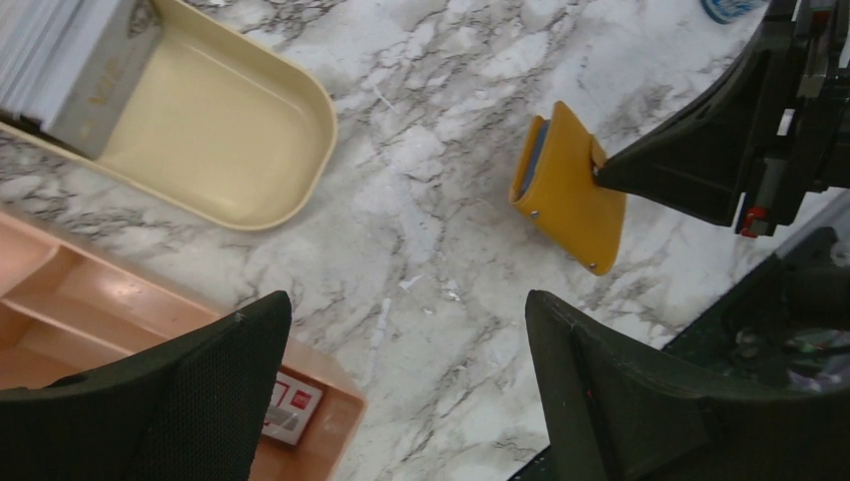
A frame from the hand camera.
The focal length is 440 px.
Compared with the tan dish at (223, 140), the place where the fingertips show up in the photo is lower.
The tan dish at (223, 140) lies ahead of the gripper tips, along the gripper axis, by 144 millimetres.
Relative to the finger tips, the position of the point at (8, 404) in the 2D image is lower.
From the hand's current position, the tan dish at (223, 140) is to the left.
